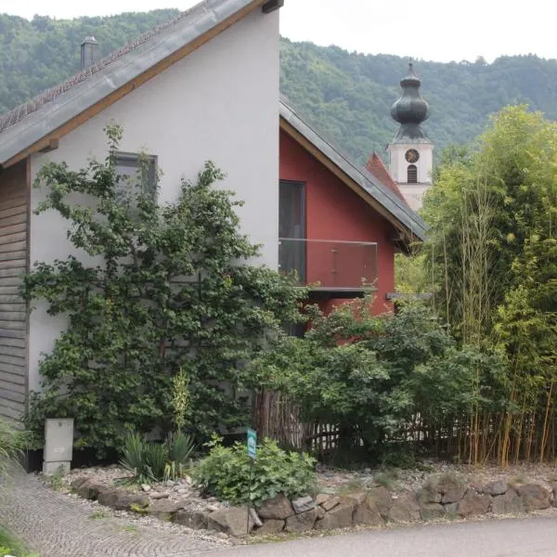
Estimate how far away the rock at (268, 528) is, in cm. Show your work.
Endpoints: (256, 529), (284, 526)
True size ≈ 25.6 cm
Size in the image = √((284 − 256)² + (529 − 526)²) = 28 px
Focal length ≈ 910 px
Depth = focal length × true size ÷ size in the image = 910 × 25.6 ÷ 28 = 832.0 cm
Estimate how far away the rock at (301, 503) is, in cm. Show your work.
Endpoints: (292, 507), (314, 500)
True size ≈ 21.5 cm
Size in the image = √((314 − 292)² + (507 − 500)²) = 23 px
Depth = focal length × true size ÷ size in the image = 910 × 21.5 ÷ 23 = 850.7 cm
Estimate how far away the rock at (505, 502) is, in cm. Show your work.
Endpoints: (491, 507), (524, 507)
True size ≈ 34.9 cm
Size in the image = 524 − 491 = 33 px
Depth = focal length × true size ÷ size in the image = 910 × 34.9 ÷ 33 = 962.4 cm
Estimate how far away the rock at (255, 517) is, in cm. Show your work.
Endpoints: (250, 507), (261, 526)
True size ≈ 19.9 cm
Size in the image = √((261 − 250)² + (526 − 507)²) = 22 px
Depth = focal length × true size ÷ size in the image = 910 × 19.9 ÷ 22 = 823.1 cm
